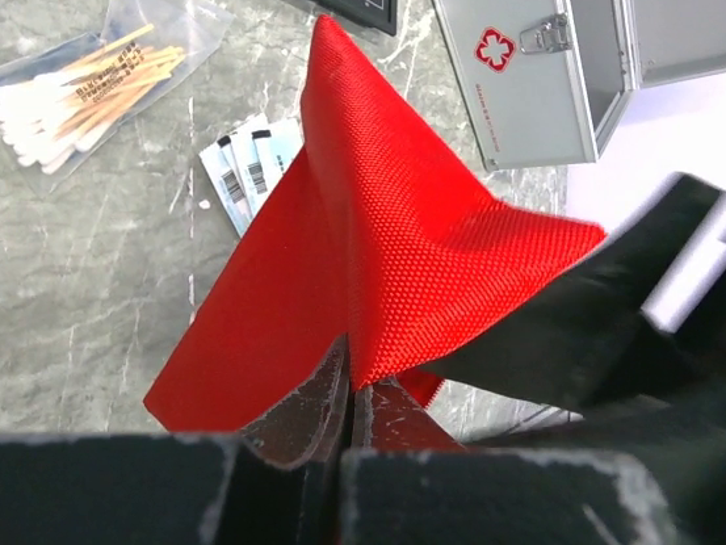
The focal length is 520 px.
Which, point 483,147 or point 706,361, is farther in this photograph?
point 483,147

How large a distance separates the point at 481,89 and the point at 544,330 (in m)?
0.38

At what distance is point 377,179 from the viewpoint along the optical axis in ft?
0.43

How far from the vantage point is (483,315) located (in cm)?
11.1

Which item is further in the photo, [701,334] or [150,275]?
[150,275]

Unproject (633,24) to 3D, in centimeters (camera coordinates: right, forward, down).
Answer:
(28.9, 54.2, -26.5)

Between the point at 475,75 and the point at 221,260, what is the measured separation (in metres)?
0.32

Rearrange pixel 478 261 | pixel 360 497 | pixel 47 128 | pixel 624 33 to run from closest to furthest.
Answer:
pixel 360 497 → pixel 478 261 → pixel 47 128 → pixel 624 33

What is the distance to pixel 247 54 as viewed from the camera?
328 millimetres

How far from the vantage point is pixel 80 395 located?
26.4 centimetres

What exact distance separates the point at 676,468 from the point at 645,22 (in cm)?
58.2

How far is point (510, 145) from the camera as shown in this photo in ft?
1.72

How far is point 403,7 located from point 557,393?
0.37 m

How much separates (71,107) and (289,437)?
23.1cm

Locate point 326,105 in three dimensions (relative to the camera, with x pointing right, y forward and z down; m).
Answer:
(-0.011, 0.159, -0.051)

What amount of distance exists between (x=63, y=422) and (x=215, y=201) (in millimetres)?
145

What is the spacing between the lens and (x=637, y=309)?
7.15 inches

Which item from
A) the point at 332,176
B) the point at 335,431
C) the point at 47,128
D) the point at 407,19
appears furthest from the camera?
the point at 407,19

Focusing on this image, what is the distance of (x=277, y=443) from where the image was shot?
0.247 ft

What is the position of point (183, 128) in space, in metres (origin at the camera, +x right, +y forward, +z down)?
(-0.102, 0.298, -0.082)

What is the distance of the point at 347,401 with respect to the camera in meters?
0.10

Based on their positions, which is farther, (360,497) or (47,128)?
(47,128)

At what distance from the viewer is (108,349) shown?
273 millimetres
